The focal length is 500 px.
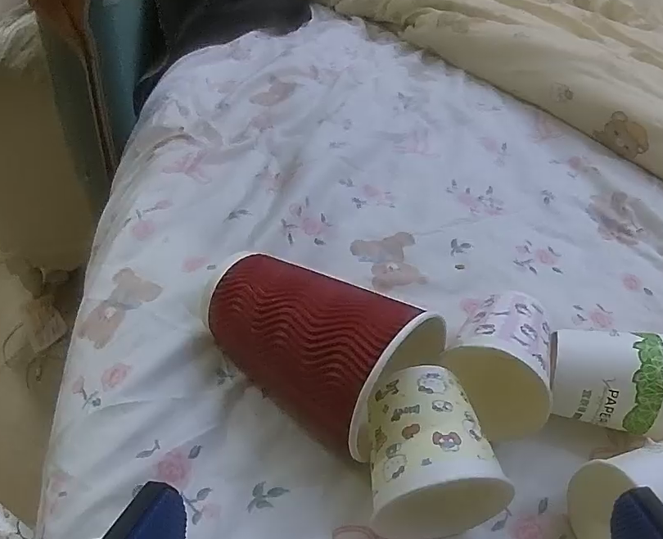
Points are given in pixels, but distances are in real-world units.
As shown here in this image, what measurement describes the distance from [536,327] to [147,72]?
49.9 centimetres

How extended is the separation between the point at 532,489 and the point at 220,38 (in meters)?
0.673

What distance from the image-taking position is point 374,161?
0.462m

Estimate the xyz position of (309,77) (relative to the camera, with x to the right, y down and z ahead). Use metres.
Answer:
(-0.031, -0.231, 0.577)

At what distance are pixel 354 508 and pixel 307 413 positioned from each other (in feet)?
0.182

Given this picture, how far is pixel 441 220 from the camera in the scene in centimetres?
41.2

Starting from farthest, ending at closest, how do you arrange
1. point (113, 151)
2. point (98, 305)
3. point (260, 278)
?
point (113, 151)
point (98, 305)
point (260, 278)

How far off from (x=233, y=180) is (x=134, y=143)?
0.139 metres

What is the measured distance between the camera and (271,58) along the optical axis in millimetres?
625

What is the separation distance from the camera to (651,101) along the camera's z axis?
48.0 centimetres

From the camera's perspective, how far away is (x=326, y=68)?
60.3 centimetres

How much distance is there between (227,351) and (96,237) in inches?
7.68

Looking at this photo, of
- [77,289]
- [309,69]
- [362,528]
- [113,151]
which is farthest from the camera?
[77,289]

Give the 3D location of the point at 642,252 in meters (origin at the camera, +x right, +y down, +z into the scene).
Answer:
(0.284, -0.024, 0.402)

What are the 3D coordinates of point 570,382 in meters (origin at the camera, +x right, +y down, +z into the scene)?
(0.132, 0.060, 0.250)

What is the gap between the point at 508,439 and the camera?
0.845 feet

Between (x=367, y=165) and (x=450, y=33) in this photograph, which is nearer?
(x=367, y=165)

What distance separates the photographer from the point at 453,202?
1.411 ft

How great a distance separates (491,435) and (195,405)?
0.168 m

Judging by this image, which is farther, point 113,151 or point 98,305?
point 113,151

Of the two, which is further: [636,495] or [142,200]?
[142,200]

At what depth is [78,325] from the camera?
12.35 inches

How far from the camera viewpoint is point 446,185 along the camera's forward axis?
1.463 feet
